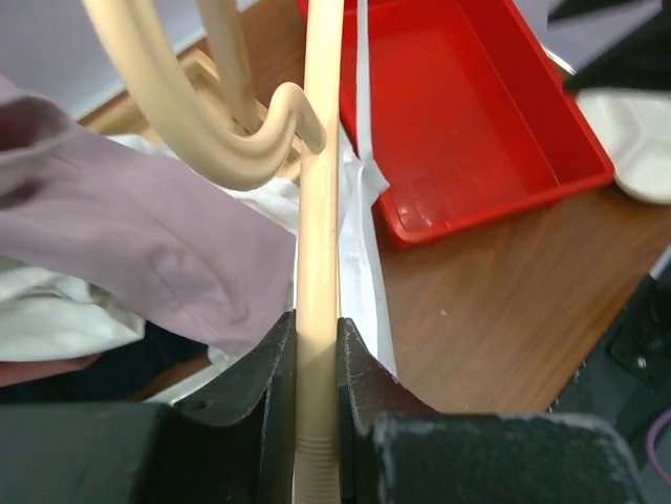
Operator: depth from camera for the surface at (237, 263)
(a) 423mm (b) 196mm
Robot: (a) 423mm
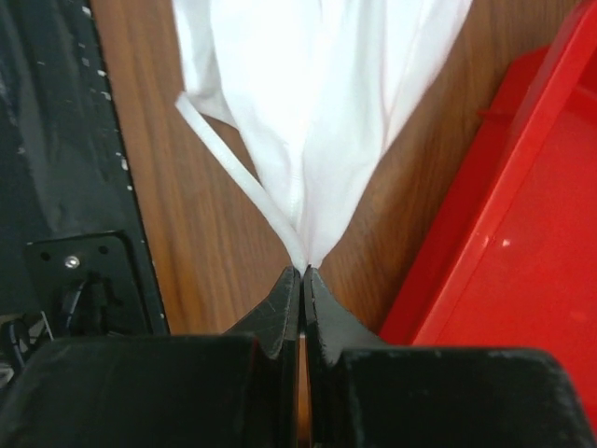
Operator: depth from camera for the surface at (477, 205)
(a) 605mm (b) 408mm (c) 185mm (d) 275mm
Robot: (c) 185mm
